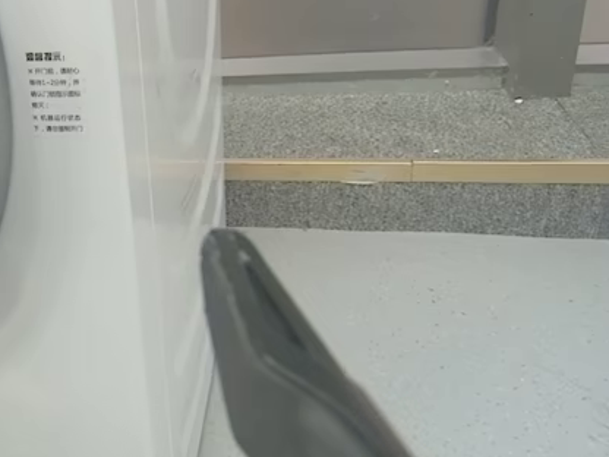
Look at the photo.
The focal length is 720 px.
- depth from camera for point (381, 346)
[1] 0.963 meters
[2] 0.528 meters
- [1] 0.963 meters
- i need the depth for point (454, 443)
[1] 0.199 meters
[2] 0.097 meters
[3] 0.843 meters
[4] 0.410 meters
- [3] 0.843 meters
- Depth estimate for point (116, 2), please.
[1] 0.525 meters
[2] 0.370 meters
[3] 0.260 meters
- [2] 0.370 meters
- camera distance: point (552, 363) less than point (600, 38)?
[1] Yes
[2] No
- [1] Yes
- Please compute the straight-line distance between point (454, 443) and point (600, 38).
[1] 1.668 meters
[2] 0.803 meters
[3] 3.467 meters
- [2] 0.803 meters
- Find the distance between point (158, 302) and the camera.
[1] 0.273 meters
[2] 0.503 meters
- [2] 0.503 meters
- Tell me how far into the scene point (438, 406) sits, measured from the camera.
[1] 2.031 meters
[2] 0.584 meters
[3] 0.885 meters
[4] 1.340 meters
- [3] 0.885 meters
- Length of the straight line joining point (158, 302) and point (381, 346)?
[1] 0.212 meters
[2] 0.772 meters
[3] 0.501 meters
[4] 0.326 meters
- [3] 0.501 meters
